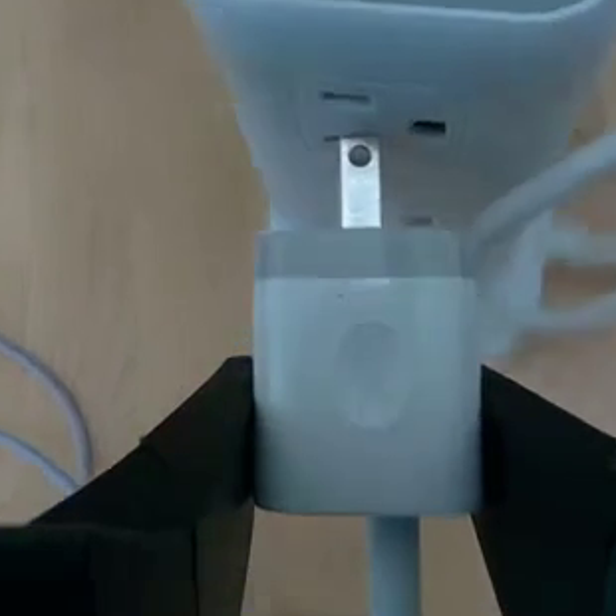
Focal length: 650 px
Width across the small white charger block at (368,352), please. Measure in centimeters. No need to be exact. About 3 cm
